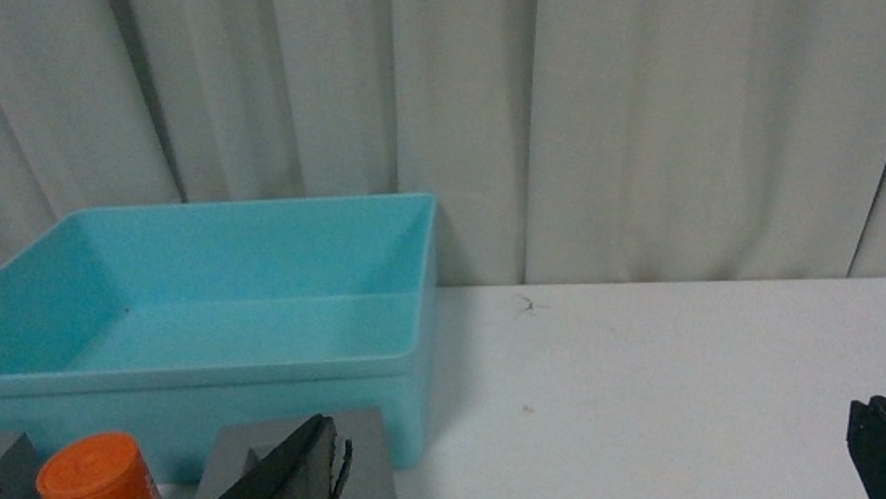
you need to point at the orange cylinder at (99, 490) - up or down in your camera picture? Down, toward the orange cylinder at (99, 490).
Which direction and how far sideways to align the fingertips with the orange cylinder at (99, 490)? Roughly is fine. Just about 215 millimetres left.
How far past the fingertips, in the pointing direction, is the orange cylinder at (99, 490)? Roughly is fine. Around 143 millimetres forward.
